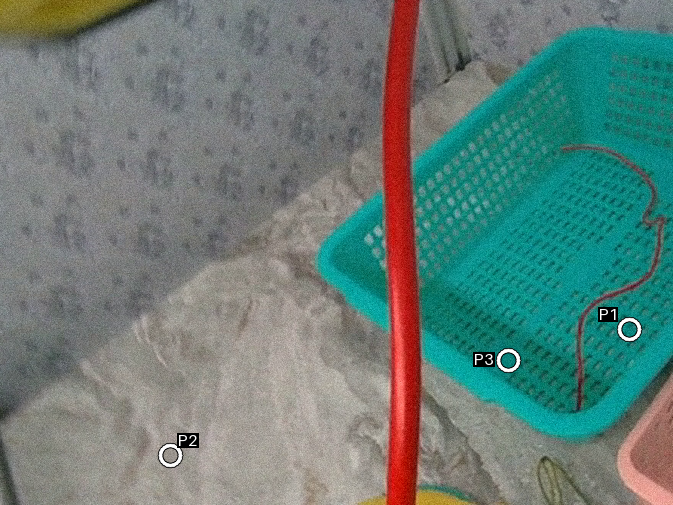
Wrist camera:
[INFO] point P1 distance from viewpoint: 0.432 m
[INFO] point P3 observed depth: 0.457 m
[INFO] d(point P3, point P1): 0.095 m
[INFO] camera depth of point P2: 0.529 m
